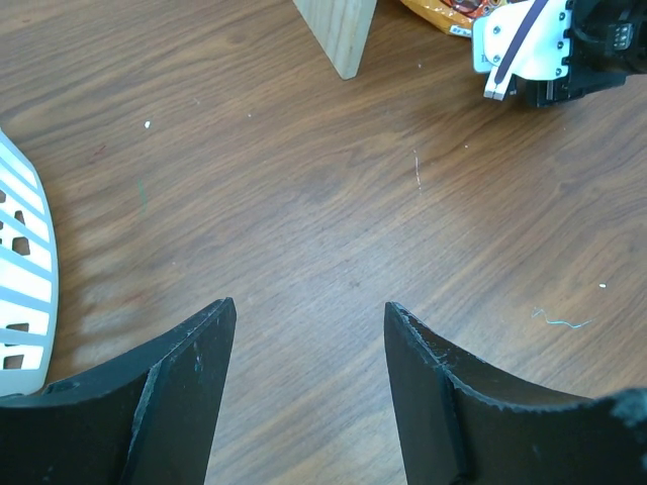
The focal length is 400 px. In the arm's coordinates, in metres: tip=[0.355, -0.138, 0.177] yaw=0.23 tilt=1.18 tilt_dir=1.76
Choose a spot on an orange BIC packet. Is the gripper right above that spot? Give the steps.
Orange BIC packet: pixel (450, 22)
Going straight down, the gripper lands at: (298, 346)
Error right in the picture: about 0.146 m
Error up in the picture: about 0.318 m
Picture right, in the arm's axes = (cos(yaw), sin(yaw)) = (cos(0.23), sin(0.23)) = (0.974, 0.228)
Picture up, in the arm's axes = (-sin(yaw), cos(yaw)) = (-0.228, 0.974)
Move = error right * picture right + error up * picture up = 0.146 * (0.974, 0.228) + 0.318 * (-0.228, 0.974) = (0.070, 0.343) m
New position = tip + move = (0.355, -0.138) + (0.070, 0.343) = (0.425, 0.205) m
Distance to move = sqrt(0.070^2 + 0.343^2) = 0.350 m
Lined up (within 0.02 m)? 0.350 >= 0.02, so no
